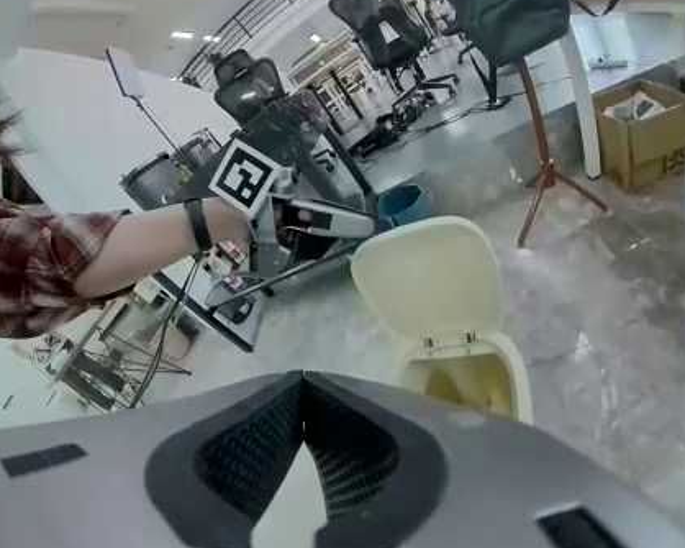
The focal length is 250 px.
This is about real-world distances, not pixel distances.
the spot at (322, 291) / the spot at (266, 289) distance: 0.50 metres
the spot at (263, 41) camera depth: 4.24 metres
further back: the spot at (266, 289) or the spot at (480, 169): the spot at (266, 289)
